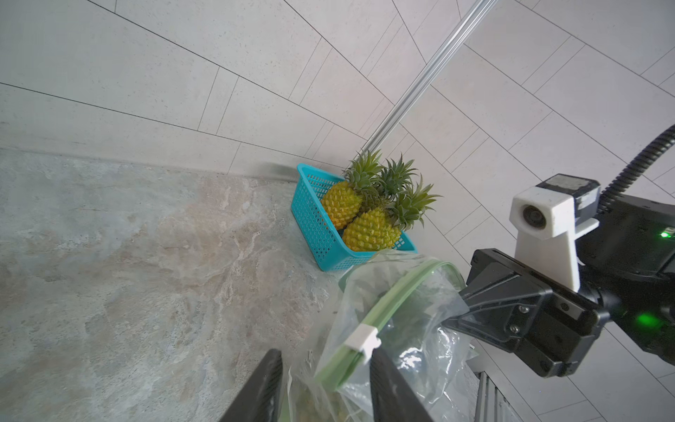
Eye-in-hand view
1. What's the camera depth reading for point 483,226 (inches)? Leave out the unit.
26.7
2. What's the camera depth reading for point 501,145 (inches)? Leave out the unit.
25.3
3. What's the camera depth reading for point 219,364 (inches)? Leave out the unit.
11.3
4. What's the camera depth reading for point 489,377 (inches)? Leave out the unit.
26.9
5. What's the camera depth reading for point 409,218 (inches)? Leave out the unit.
20.9
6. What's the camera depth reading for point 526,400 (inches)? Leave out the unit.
25.2
